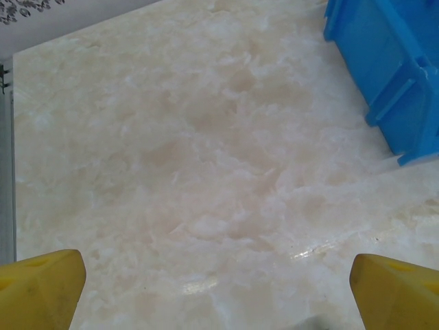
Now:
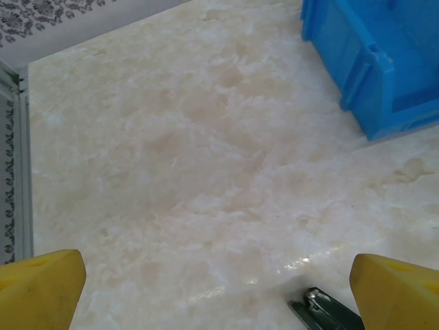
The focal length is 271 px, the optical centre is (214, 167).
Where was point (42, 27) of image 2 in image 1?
[28, 13]
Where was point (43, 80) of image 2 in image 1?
[30, 74]
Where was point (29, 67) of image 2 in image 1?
[14, 57]
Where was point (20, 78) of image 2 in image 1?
[5, 70]
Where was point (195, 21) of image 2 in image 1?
[201, 12]
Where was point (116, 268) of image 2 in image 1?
[108, 297]
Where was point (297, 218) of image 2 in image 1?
[313, 250]
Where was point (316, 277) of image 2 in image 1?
[333, 319]
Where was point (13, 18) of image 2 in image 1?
out of view
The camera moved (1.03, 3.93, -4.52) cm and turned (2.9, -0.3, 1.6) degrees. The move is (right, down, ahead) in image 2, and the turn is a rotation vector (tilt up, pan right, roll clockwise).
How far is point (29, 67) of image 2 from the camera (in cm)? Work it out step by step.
Same point in image 1: (14, 57)
Lens distortion: small
Corrected for the turn = (14, 57) rotated by (-2.9, 0.3, -1.6) degrees = (17, 78)
Disparity in x = 17 - 29 = -12 px
Pixels from centre = 17 - 214 = -197 px
Depth = (focal length × move right - pixels from centre × move ahead) / disparity = (271 × 1.03 - (-197) × (-4.52)) / (-12) = (279.13 - 890.44) / (-12) = -611.31 / (-12) = 50.9 cm
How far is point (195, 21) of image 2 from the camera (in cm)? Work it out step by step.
Same point in image 1: (201, 12)
Lens distortion: small
Corrected for the turn = (201, 12) rotated by (-2.9, 0.3, -1.6) degrees = (199, 30)
Disparity in y = 30 - 21 = 9 px, too small to triangulate
Depth by eye ≈ 48.1 cm
